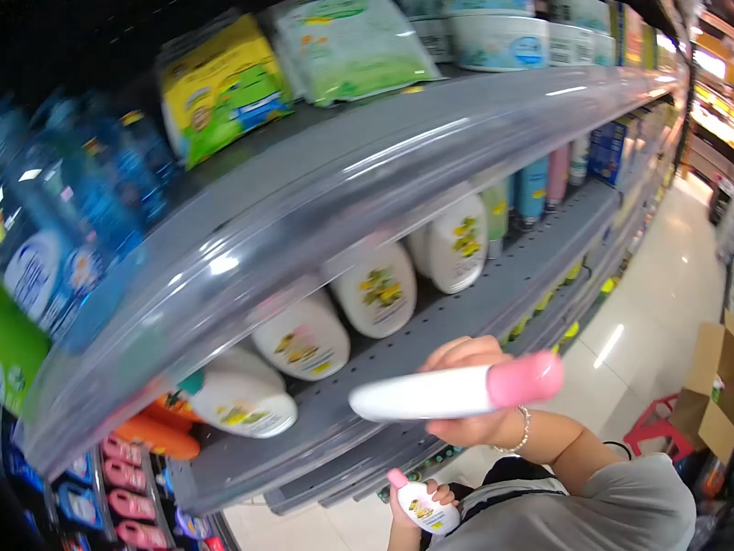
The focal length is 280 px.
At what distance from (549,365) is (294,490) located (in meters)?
0.506

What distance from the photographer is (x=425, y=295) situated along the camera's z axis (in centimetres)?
32.3

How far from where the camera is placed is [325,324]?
0.260 meters

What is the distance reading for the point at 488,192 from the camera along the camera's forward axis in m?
0.273

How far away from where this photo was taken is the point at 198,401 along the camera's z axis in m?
0.183

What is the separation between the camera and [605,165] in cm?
36.8

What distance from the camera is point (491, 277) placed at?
1.091 feet

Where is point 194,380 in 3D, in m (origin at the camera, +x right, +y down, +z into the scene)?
(-0.133, 0.079, 0.175)

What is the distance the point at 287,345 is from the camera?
0.778 feet

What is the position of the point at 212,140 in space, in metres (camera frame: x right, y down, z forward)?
(-0.128, -0.109, 0.186)

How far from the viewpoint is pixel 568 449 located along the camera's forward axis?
229 mm

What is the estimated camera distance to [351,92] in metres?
0.181

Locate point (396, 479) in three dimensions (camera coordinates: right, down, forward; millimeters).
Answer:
(42, 341, 381)
